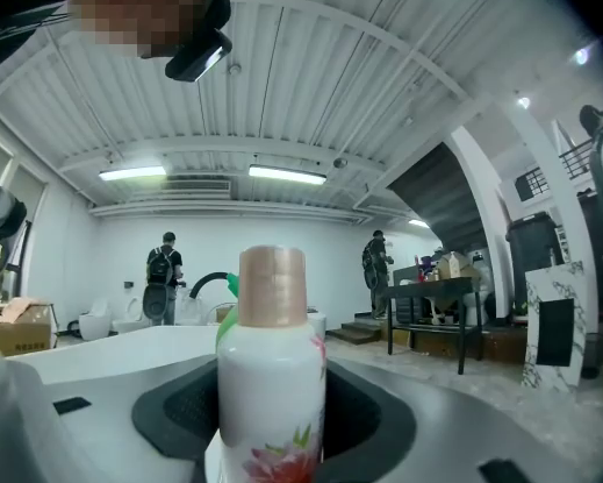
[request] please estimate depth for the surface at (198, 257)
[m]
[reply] About 2.993 m.
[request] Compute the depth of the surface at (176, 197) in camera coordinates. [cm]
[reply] About 264.1 cm.
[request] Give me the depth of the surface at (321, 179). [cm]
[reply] About 270.6 cm.
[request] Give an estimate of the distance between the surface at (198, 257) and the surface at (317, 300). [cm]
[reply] About 257.3 cm.
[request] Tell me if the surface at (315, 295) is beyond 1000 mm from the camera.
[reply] Yes.
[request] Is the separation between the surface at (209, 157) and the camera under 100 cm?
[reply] No.
